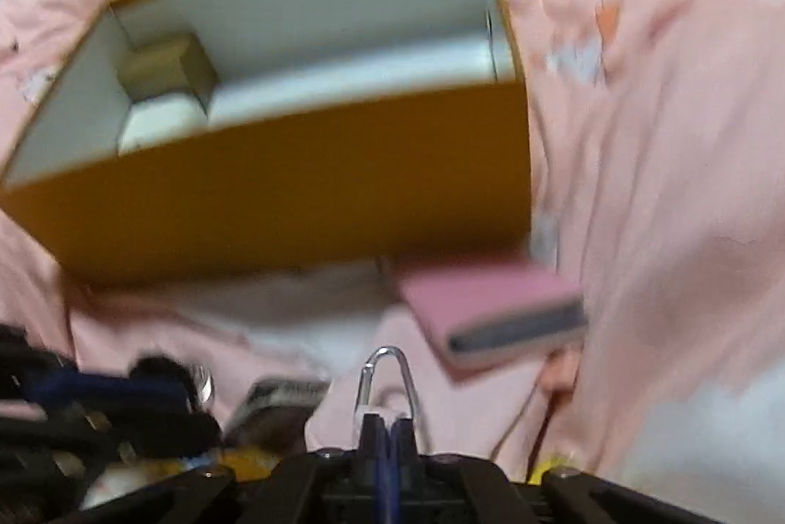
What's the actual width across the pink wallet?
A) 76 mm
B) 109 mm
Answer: A
